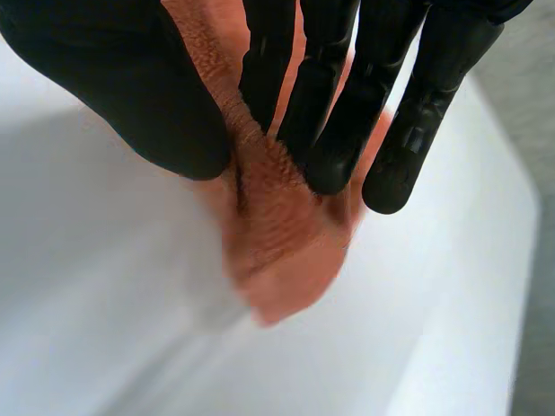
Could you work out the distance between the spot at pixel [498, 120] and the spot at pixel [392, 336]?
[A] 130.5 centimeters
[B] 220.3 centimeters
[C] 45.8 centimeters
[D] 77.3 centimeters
C
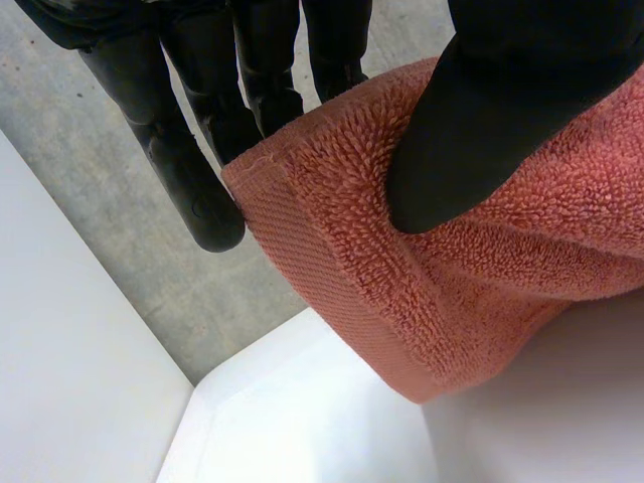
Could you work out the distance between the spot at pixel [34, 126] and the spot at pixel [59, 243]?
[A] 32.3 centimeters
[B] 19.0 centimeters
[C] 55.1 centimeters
B
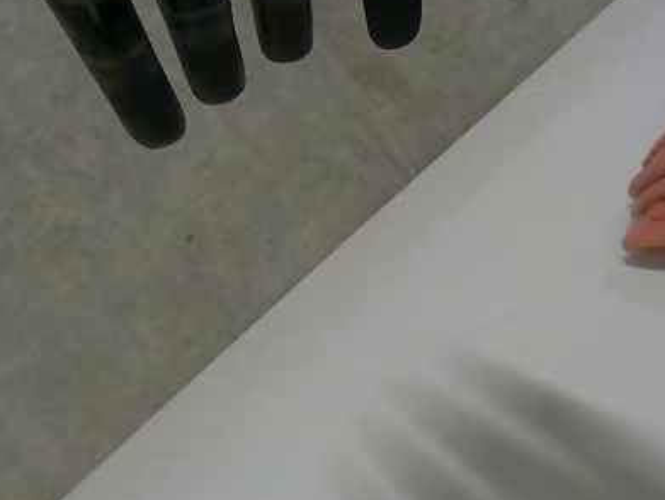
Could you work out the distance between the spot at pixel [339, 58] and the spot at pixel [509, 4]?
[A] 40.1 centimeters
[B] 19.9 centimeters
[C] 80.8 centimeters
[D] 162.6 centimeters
B
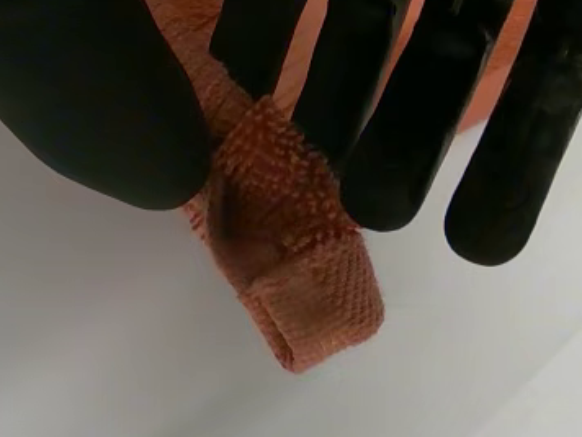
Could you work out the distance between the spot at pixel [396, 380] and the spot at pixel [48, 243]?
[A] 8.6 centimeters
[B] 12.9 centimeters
B
